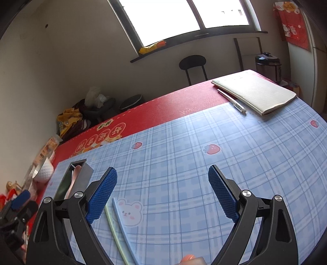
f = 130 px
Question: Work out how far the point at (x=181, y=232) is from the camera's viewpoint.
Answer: 129 millimetres

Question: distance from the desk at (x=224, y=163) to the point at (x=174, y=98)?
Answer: 315 millimetres

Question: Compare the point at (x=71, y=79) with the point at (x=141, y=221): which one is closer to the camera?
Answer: the point at (x=141, y=221)

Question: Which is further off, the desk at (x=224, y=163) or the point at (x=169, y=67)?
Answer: the point at (x=169, y=67)

